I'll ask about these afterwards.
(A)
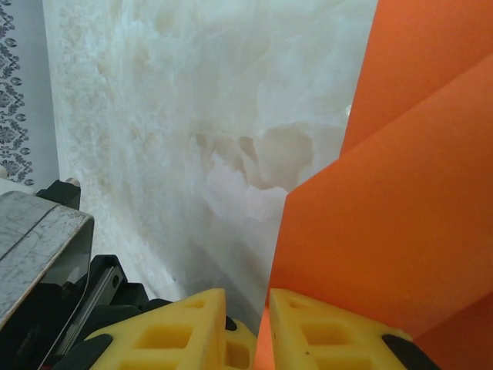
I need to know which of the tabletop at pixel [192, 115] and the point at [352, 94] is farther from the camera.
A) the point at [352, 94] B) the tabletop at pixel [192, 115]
B
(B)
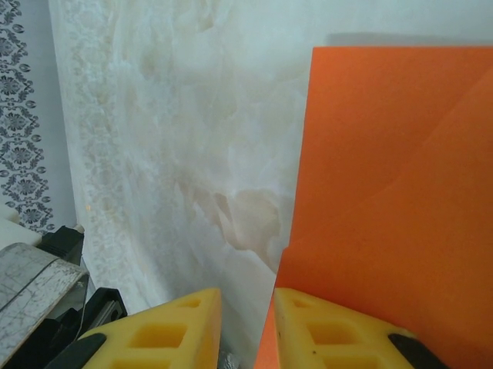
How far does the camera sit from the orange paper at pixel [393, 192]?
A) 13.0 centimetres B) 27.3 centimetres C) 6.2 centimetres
C
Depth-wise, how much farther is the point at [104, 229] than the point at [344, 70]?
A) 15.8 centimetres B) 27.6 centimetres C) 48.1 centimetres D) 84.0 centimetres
B
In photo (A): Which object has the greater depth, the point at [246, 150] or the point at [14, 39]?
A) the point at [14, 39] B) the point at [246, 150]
A
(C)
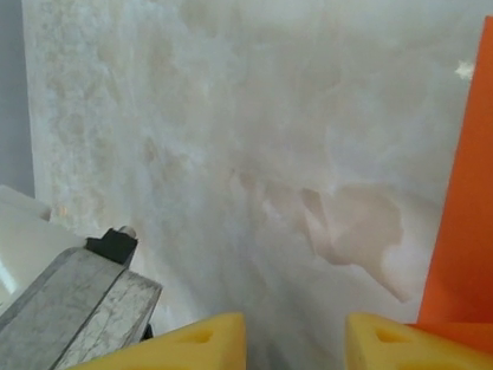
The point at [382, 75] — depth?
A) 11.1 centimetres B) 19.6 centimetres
A
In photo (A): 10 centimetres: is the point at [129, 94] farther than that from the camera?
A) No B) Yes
B
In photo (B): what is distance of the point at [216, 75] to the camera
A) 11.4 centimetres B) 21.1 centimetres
A
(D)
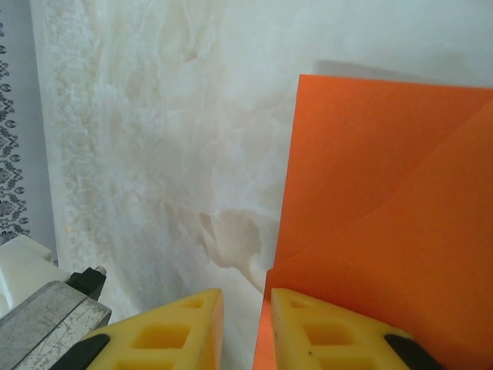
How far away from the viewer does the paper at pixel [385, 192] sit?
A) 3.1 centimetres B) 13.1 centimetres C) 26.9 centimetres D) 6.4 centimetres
D
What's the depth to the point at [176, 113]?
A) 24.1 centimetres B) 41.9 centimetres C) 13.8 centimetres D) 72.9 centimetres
C
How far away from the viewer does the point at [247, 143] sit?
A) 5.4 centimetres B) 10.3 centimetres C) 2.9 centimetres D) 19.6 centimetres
B
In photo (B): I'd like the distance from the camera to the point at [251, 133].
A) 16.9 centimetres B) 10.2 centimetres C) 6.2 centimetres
B
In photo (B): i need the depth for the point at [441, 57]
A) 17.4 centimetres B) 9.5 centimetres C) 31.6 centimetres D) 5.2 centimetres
D
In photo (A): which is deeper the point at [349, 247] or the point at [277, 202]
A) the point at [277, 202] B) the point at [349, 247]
A
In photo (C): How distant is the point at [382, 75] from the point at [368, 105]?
0.9 centimetres
